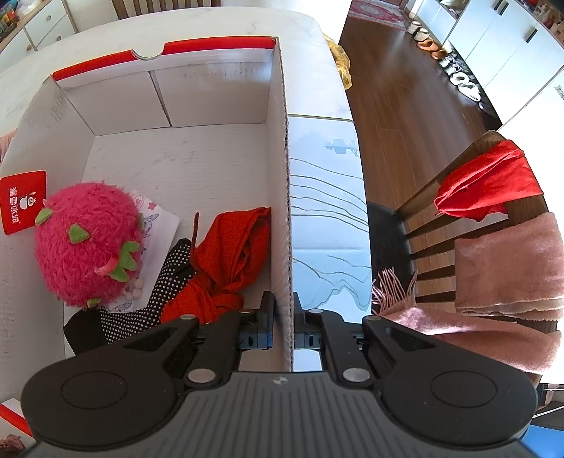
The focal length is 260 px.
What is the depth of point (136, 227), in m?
0.15
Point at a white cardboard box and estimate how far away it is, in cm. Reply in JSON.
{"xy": [189, 126], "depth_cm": 22.0}
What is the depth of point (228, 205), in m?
0.21
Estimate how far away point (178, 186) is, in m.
0.20
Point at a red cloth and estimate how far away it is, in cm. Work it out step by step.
Pixel: (230, 258)
Endpoints: (191, 253), (251, 283)
Apparent size = sqrt((251 - 191)**2 + (283 - 253)**2) = 67 px
Physical size ~ 4.7 cm
Depth = focal length * physical size / apparent size = 260 * 4.7 / 67 = 18.2 cm
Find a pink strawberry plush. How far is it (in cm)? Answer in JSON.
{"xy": [89, 237], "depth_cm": 12.0}
